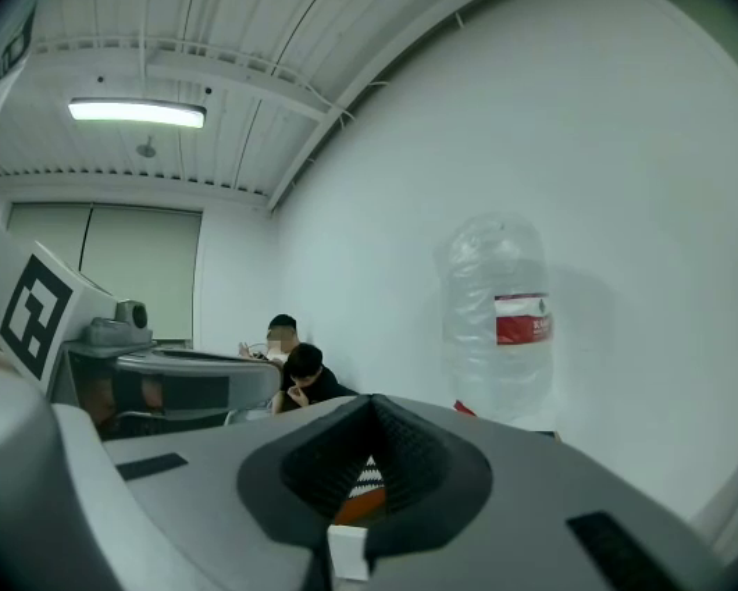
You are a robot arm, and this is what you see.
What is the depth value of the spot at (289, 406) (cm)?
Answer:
Around 124.3 centimetres.
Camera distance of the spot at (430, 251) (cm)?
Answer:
Approximately 83.3 centimetres.
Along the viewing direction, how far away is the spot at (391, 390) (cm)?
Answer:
About 98.2 centimetres from the camera.
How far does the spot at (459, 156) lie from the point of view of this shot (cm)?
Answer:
The spot at (459, 156) sits about 71.0 centimetres away.
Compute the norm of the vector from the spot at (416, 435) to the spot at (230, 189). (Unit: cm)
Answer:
It's about 347.0 centimetres.
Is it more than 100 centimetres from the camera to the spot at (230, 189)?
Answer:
yes
